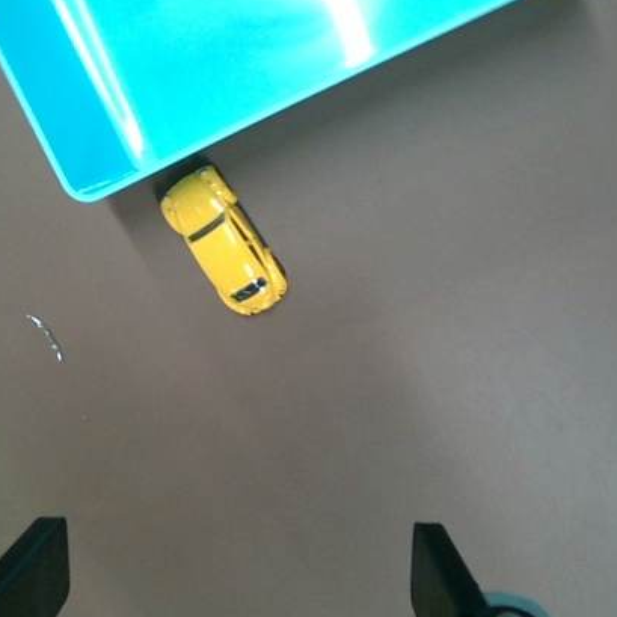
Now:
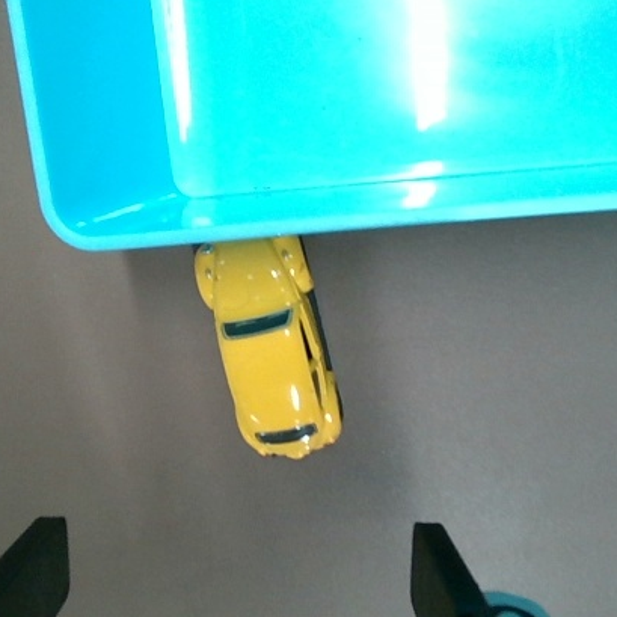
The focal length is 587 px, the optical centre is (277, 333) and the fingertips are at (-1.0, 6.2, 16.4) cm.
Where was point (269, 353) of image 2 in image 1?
[218, 243]
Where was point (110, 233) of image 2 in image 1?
[100, 187]
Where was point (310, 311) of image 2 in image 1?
[238, 213]
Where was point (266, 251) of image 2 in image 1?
[198, 185]
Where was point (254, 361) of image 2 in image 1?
[212, 251]
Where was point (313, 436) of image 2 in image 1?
[266, 287]
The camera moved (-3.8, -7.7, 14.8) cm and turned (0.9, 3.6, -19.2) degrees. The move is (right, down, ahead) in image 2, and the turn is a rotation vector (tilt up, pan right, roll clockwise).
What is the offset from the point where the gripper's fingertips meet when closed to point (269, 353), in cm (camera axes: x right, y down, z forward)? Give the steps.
Same point in image 1: (218, 243)
Lens distortion: small
With the camera's turn undone = (218, 243) rotated by (-0.9, -3.6, 19.2) degrees = (213, 231)
Parallax in y = 231 − 353 = -122 px
Pixels from centre = 231 − 333 = -102 px
Depth = (focal length × move down − pixels from centre × move ahead) / parallax = (587 × (-7.7) − (-102) × 14.8) / (-122) = (-4519.9 − (-1509.6)) / (-122) = -3010.3 / (-122) = 24.7 cm
Right of the camera = (x − centre x) × depth / focal length = (269 − 277) × 24.7 / 587 = -0.3 cm
Down from the camera = (y − centre y) × depth / focal length = (353 − 333) × 24.7 / 587 = 0.8 cm
From the fingertips = (right, down, depth) − fingertips = (-0.3, 0.8, 24.7) − (-1.0, 6.2, 16.4) = (0.7, -5.4, 8.3) cm
If I closed now, would that point be between the fingertips? no
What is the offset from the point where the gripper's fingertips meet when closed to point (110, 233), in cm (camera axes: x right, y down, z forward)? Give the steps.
Same point in image 1: (100, 187)
Lens distortion: small
With the camera's turn undone = (100, 187) rotated by (-0.9, -3.6, 19.2) degrees = (118, 137)
Parallax in y = 137 − 233 = -96 px
Pixels from centre = 137 − 333 = -196 px
Depth = (focal length × move down − pixels from centre × move ahead) / parallax = (587 × (-7.7) − (-196) × 14.8) / (-96) = (-4519.9 − (-2900.8)) / (-96) = -1619.1 / (-96) = 16.9 cm
Right of the camera = (x − centre x) × depth / focal length = (110 − 277) × 16.9 / 587 = -4.8 cm
Down from the camera = (y − centre y) × depth / focal length = (233 − 333) × 16.9 / 587 = -2.9 cm
From the fingertips = (right, down, depth) − fingertips = (-4.8, -2.9, 16.9) − (-1.0, 6.2, 16.4) = (-3.8, -9.1, 0.5) cm
If I closed now, would that point be between the fingertips? no
